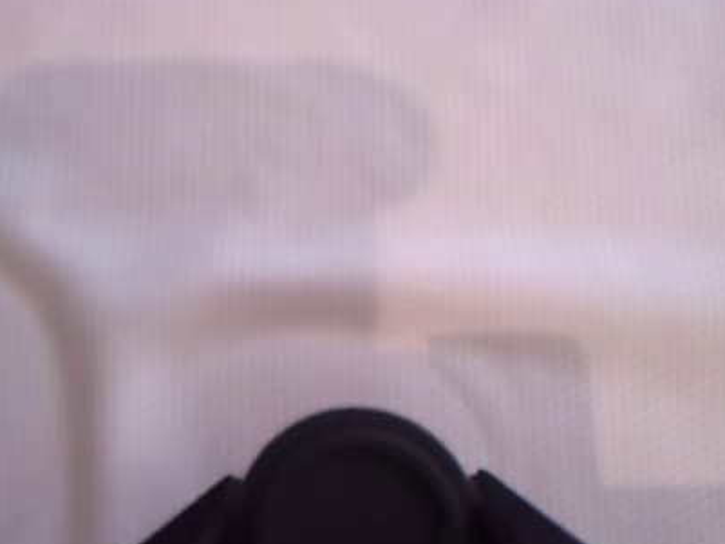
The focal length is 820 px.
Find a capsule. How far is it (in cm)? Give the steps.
Position in the image: (360, 539)
Edge pixels: (241, 541), (478, 541)
Apparent size = 478 - 241 = 237 px
Real size ~ 3.2 cm
Depth = focal length * real size / apparent size = 820 * 3.2 / 237 = 11.1 cm
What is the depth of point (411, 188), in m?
0.17
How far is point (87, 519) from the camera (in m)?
0.16
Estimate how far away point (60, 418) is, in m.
0.16
